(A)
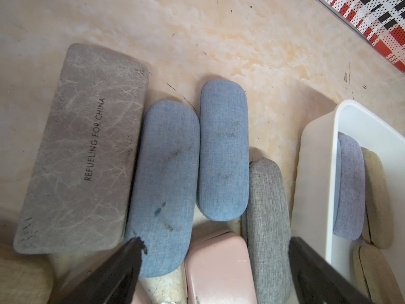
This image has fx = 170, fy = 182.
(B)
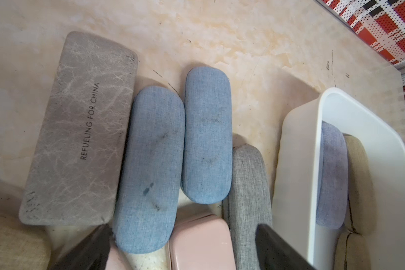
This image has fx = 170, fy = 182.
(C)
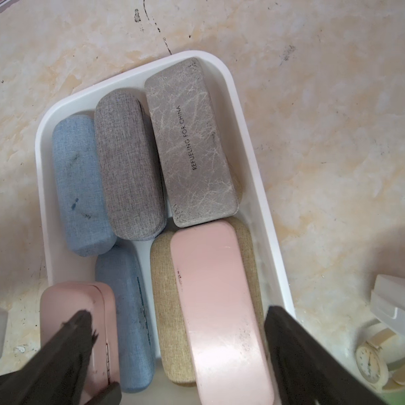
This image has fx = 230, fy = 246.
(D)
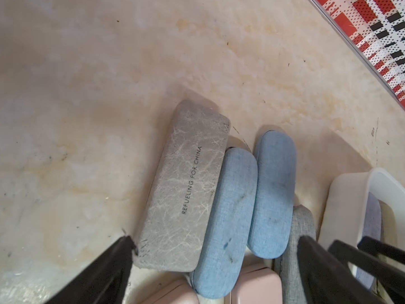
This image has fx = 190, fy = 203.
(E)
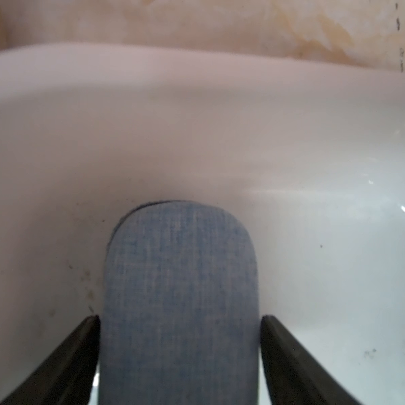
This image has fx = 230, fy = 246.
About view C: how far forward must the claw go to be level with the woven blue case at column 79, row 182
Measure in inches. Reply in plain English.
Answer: The approach-axis offset between the TCP and the woven blue case at column 79, row 182 is 7.6 inches.
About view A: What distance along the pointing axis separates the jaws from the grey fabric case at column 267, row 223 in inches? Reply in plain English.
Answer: The forward distance from the fingertips along the tool axis to the grey fabric case at column 267, row 223 is 3.0 inches.
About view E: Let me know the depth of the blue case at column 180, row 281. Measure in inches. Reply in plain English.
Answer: In camera coordinates, the blue case at column 180, row 281 has a depth of 3.2 inches.
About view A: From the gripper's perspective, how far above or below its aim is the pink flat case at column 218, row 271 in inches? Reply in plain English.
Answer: The gripper's vertical error to the pink flat case at column 218, row 271, expressed in its own frame, is 3.5 inches down.
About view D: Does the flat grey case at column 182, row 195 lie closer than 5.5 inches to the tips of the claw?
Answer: Yes
